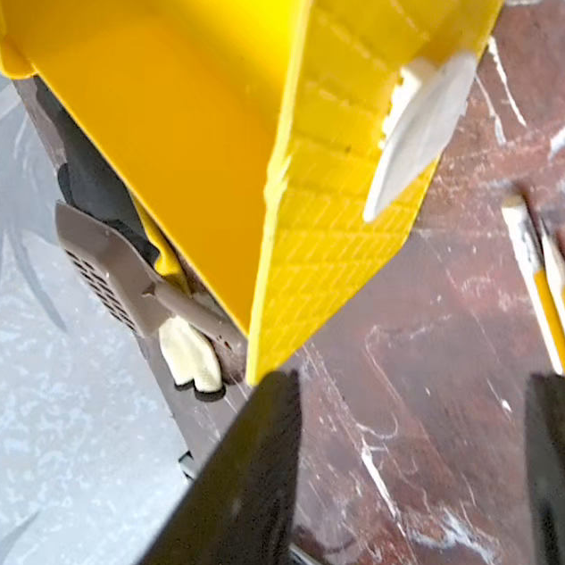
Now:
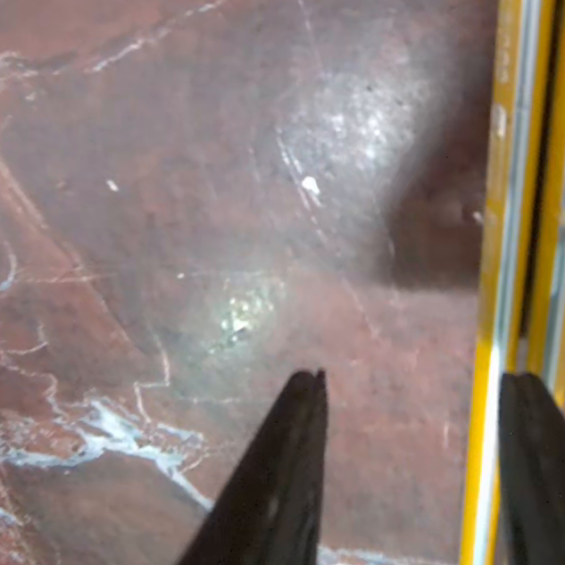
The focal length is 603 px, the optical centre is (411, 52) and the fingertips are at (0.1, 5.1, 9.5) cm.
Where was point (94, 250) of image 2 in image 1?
[427, 423]
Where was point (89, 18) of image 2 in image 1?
[404, 315]
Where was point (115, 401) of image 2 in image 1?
[454, 510]
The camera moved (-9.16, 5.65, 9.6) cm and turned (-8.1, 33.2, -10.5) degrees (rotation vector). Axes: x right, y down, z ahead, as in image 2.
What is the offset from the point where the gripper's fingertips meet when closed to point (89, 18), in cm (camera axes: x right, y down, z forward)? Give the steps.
Same point in image 1: (404, 315)
Lens distortion: small, but non-square pixels can throw off triangulation
Depth by eye ≈ 10.8 cm
Right of the camera = (x - centre x) × depth / focal length = (89 - 411) × 10.8 / 603 = -5.8 cm
Down from the camera = (y - centre y) × depth / focal length = (18 - 52) × 10.8 / 603 = -0.6 cm
From the fingertips = (right, down, depth) - fingertips = (-5.8, -0.6, 10.8) - (0.1, 5.1, 9.5) = (-5.9, -5.7, 1.3) cm
If I closed now, would that point be between the fingertips? no
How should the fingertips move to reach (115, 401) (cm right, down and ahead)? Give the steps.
Same point in image 1: (454, 510)
Lens distortion: small, but non-square pixels can throw off triangulation
Depth by eye ≈ 15.0 cm
Right of the camera ≈ -7.4 cm
Down from the camera ≈ 8.1 cm
From the fingertips = (right, down, depth) - fingertips = (-7.4, 8.1, 15.0) - (0.1, 5.1, 9.5) = (-7.5, 3.0, 5.5) cm
If I closed now, would that point be between the fingertips? no
